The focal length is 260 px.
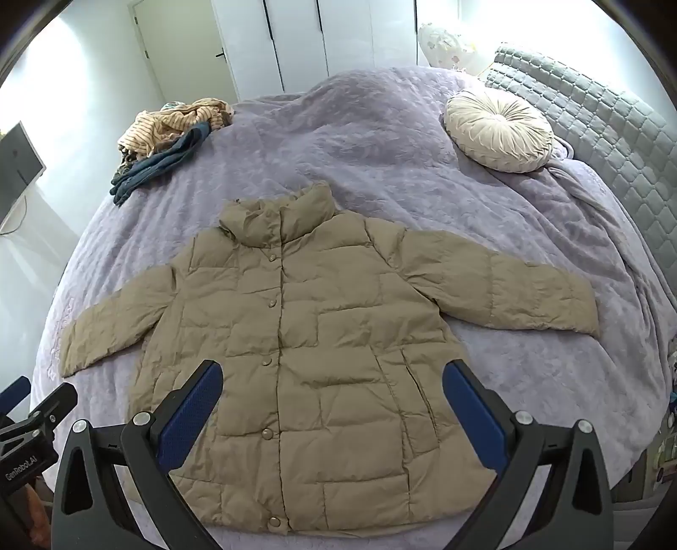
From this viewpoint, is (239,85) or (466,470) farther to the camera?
(239,85)

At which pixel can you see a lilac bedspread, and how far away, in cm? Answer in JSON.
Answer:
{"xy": [360, 148], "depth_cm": 58.7}

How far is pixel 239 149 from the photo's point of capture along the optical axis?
679mm

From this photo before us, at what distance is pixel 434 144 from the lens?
572mm

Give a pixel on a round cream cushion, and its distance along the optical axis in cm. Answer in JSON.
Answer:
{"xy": [499, 128], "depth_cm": 47.9}

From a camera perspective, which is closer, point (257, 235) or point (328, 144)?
point (257, 235)

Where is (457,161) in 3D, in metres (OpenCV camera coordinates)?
(0.341, -0.345, 0.578)

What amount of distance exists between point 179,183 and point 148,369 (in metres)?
0.55

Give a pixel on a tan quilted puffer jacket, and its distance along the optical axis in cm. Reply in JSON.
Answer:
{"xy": [321, 351], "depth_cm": 32.1}

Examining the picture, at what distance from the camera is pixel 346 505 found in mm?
212

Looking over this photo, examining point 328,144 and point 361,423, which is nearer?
point 361,423

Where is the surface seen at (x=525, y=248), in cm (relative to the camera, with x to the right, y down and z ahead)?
(39.5, -8.4, 41.4)

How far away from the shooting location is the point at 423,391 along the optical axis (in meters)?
0.28

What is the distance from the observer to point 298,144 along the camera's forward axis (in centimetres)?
62.3

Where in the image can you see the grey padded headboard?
(600, 123)

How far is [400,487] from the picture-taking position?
0.22 metres

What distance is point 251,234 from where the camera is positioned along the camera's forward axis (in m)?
0.44

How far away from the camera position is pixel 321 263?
0.41 meters

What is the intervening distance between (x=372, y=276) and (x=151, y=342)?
37.8 cm

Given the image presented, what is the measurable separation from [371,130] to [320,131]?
14.5 cm

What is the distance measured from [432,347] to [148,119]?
3.963 ft
